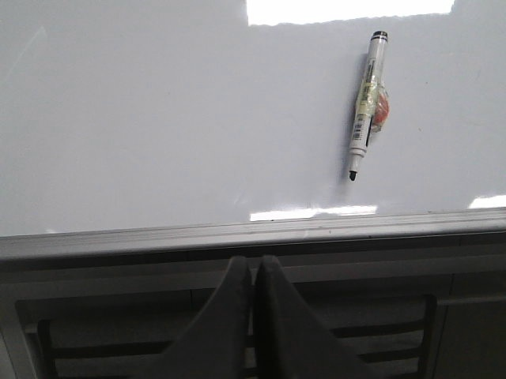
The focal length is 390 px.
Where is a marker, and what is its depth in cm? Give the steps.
Position in the image: (371, 79)
Endpoints: (350, 179), (381, 30)
Size in pixels = sqrt((381 - 350)**2 + (179 - 30)**2) = 152 px
Physical size ~ 13.9 cm
Depth = focal length * physical size / size in pixels = 390 * 13.9 / 152 = 35.7 cm
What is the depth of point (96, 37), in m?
0.350
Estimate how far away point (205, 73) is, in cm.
35.0
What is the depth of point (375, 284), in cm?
39.0
